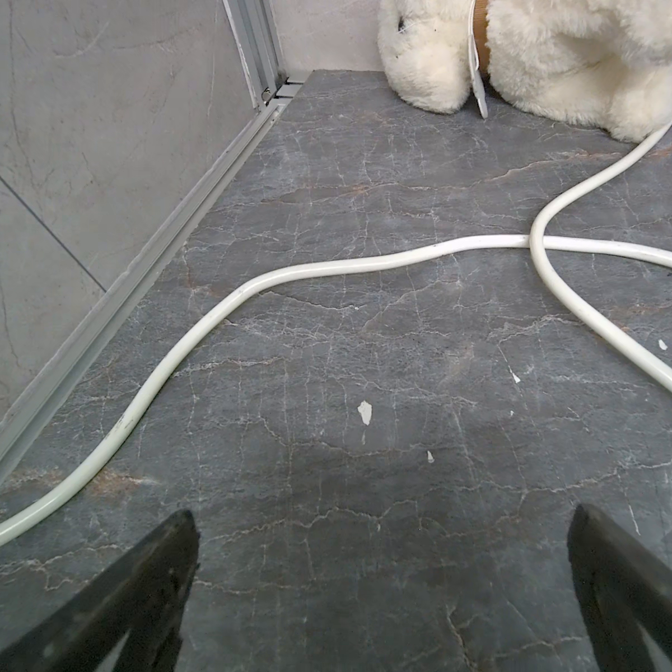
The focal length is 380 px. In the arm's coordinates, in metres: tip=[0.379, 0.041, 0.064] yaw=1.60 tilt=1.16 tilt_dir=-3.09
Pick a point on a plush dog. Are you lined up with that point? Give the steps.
Plush dog: pixel (584, 59)
Going straight down, the gripper lands at: (393, 568)
Error right in the image ≈ 0.138 m
Error up in the image ≈ 0.267 m
Image right, in the arm's axes = (cos(yaw), sin(yaw)) = (cos(1.60), sin(1.60)) = (-0.029, 1.000)
Image up, in the arm's axes = (-sin(yaw), cos(yaw)) = (-1.000, -0.029)
Move = error right * image right + error up * image up = 0.138 * (-0.029, 1.000) + 0.267 * (-1.000, -0.029) = (-0.271, 0.130) m
New position = tip + move = (0.379, 0.041) + (-0.271, 0.130) = (0.108, 0.171) m
Length of the move = sqrt((-0.271)^2 + 0.130^2) = 0.301 m
Lined up (within 0.02 m)? 0.301 >= 0.02, so no
